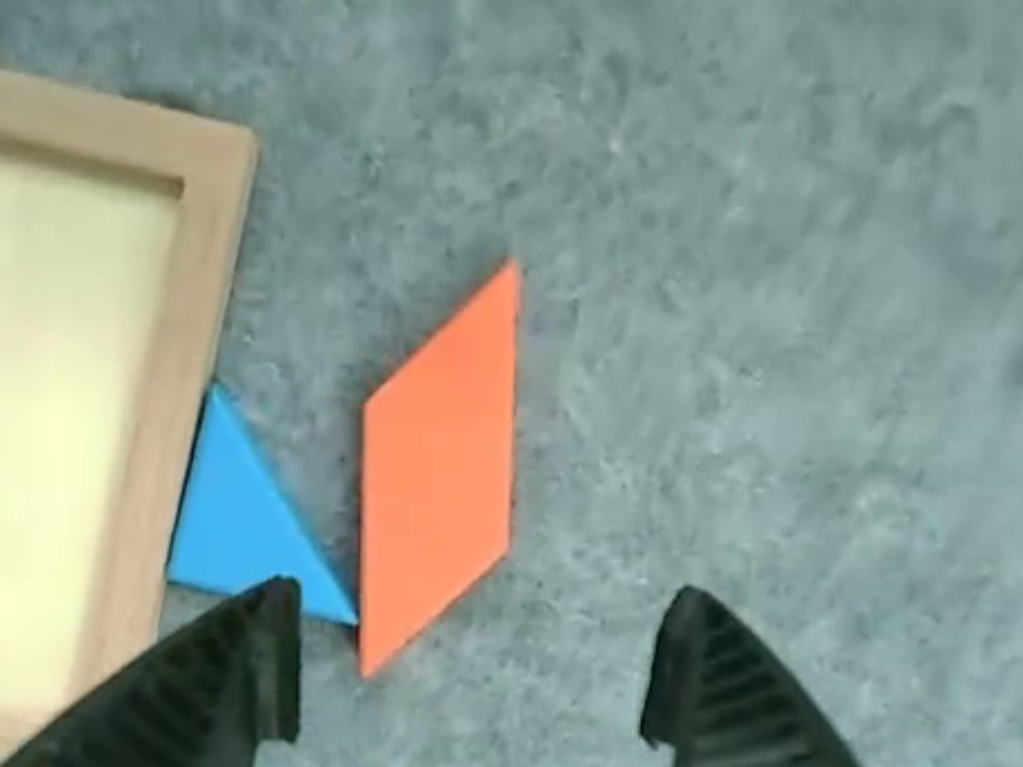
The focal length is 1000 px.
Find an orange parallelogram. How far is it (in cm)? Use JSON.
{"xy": [439, 425], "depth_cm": 17.2}
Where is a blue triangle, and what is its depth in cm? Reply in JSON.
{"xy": [241, 536], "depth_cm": 17.5}
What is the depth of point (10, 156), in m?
0.173
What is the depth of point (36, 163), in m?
0.173
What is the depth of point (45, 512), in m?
0.180
